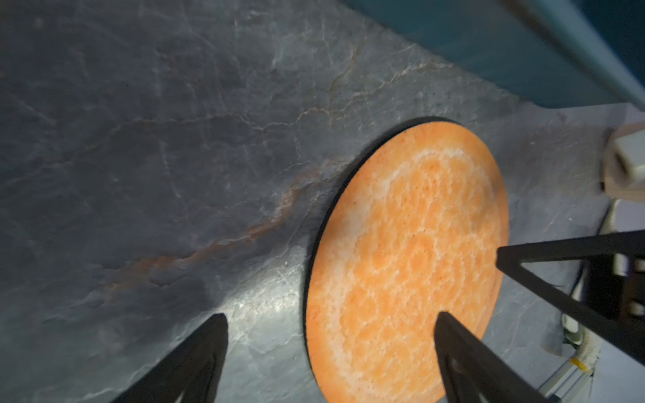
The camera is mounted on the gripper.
1. How far would my fingertips travel in a straight line to get to the orange coaster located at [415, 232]? Measure in inches. Tell me briefly.
3.7 inches from the fingertips.
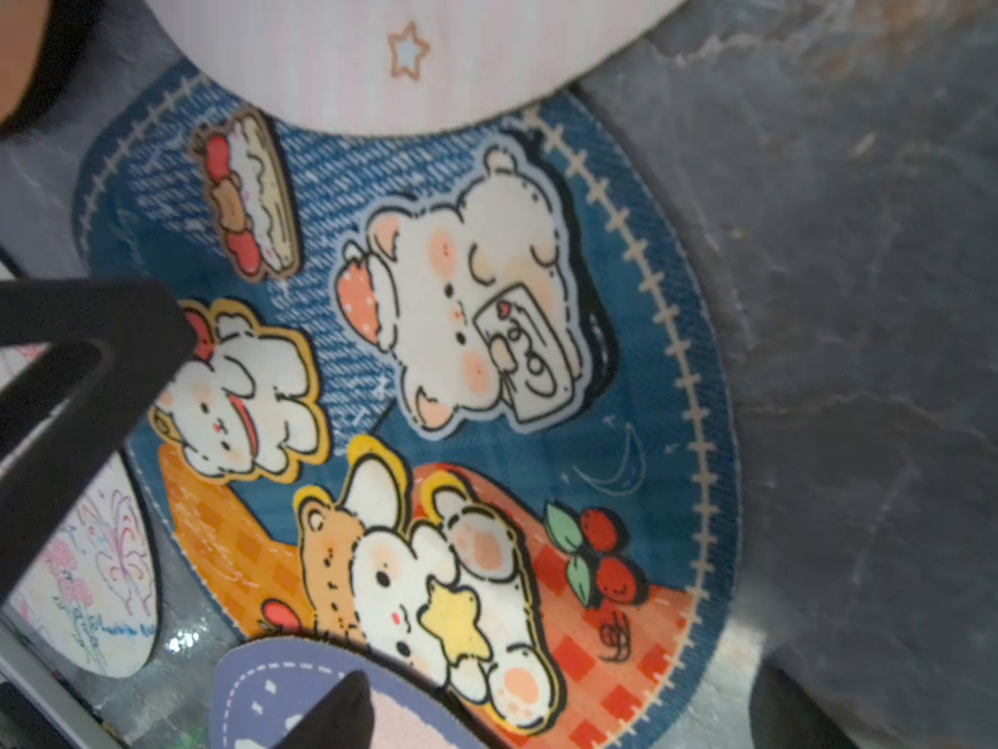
2. How far would my fingertips travel in a straight line to get to the blue cartoon coaster located at [433, 449]? Measure in inches. Tell me briefly.
2.2 inches from the fingertips.
